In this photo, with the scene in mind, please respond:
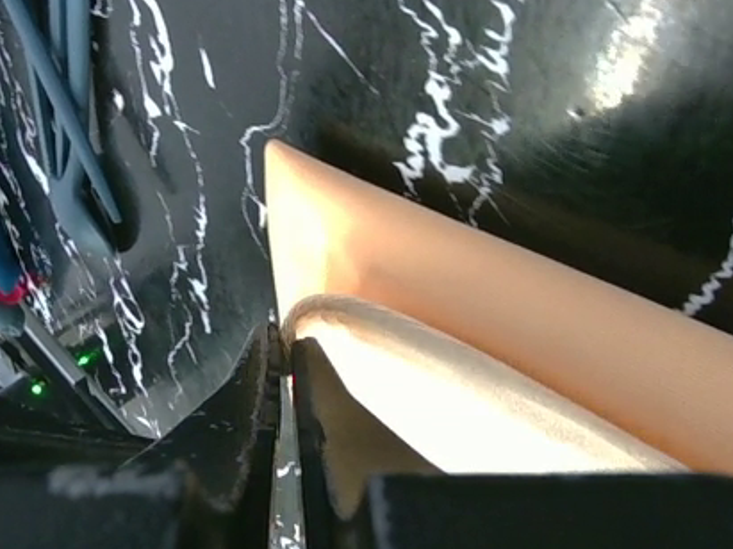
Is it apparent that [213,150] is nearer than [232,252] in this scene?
Yes

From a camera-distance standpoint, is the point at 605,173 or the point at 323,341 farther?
the point at 323,341

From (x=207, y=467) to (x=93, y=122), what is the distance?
0.198 m

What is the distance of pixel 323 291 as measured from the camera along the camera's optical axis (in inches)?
6.30

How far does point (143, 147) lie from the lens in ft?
0.729

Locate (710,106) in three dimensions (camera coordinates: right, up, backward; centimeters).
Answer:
(4.6, 2.2, -9.7)

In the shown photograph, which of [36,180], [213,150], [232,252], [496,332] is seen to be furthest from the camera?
[36,180]

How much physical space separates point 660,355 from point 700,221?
0.068 feet

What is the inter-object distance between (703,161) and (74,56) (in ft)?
0.609

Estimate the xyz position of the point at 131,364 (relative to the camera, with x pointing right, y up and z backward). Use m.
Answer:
(-0.125, -0.048, -0.362)

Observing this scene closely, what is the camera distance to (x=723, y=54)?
0.303ft

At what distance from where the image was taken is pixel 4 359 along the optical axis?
573 millimetres

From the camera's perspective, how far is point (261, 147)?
17.4cm

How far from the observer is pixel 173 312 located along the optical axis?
27.7cm

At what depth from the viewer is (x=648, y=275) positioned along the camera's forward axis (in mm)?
117

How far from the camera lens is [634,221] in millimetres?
113

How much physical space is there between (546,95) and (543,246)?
1.13 inches

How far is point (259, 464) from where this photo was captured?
0.079m

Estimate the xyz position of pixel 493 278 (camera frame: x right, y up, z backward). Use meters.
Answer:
(0.022, -0.001, -0.126)

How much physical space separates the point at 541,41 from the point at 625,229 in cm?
3.2

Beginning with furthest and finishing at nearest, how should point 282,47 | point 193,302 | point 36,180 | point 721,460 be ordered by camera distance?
point 36,180, point 193,302, point 282,47, point 721,460

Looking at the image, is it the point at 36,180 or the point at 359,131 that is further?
the point at 36,180

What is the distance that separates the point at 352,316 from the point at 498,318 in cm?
3.0
